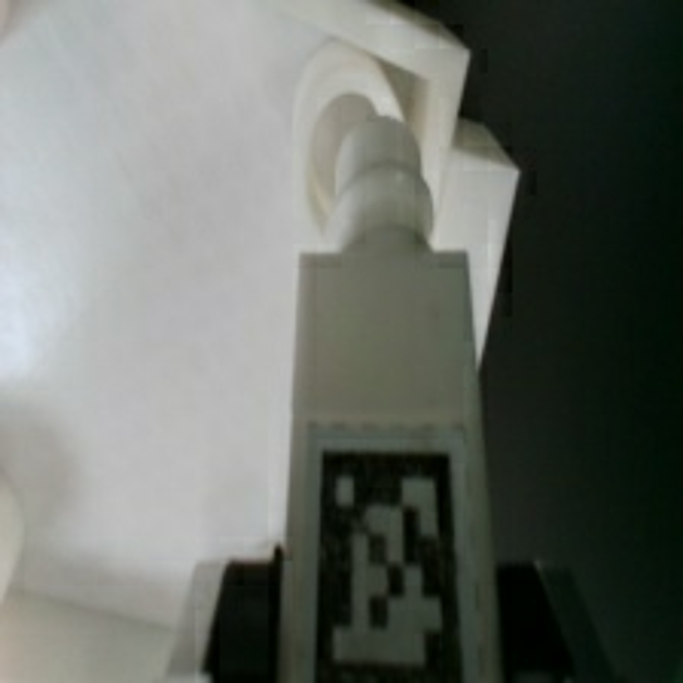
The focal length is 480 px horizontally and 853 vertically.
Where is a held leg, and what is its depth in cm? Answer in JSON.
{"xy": [385, 397], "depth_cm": 7.5}
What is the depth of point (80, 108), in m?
0.148
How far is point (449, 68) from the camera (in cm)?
12.7
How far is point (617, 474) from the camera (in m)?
0.203
